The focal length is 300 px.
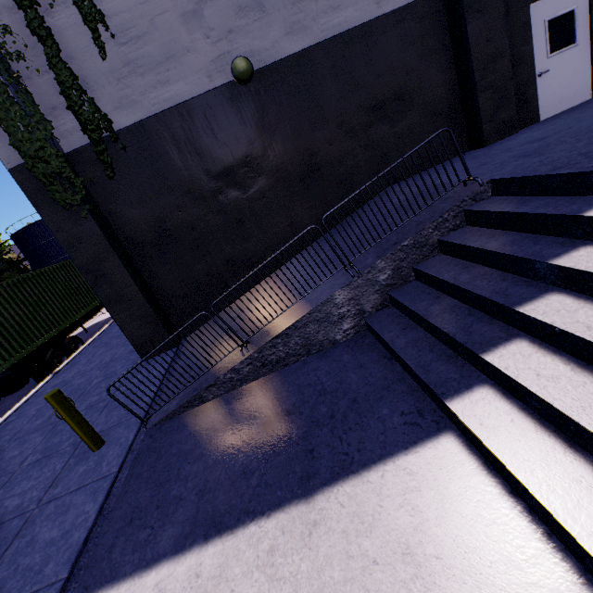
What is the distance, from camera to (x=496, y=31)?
6527 mm

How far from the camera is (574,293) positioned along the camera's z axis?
275 centimetres

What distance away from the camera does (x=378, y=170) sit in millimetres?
7559

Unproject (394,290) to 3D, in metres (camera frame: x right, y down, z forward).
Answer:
(1.56, -0.10, 4.74)

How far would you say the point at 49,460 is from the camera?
16.8ft

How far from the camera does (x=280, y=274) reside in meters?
7.39

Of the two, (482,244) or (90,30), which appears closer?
(482,244)

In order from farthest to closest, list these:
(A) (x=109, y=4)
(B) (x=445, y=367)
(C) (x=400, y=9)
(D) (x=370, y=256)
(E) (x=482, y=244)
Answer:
(C) (x=400, y=9) > (A) (x=109, y=4) > (D) (x=370, y=256) > (E) (x=482, y=244) > (B) (x=445, y=367)

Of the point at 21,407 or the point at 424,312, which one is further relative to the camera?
the point at 21,407

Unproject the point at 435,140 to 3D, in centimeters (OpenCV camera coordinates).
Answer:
(355, -397, 754)

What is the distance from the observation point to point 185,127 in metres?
6.64

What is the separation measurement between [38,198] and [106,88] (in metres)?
2.71

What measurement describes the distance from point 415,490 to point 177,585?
220cm

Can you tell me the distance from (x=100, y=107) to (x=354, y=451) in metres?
8.03

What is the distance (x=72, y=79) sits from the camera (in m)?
6.01

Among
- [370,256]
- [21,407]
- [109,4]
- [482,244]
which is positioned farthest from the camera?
[21,407]

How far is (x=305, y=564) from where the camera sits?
7.59 ft

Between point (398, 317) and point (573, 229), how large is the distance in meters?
2.16

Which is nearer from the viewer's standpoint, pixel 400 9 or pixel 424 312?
pixel 424 312

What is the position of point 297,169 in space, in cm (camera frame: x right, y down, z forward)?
(3, -312, 726)

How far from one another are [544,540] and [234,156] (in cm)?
765

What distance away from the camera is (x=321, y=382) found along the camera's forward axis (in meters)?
4.20

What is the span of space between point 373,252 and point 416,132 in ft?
14.8
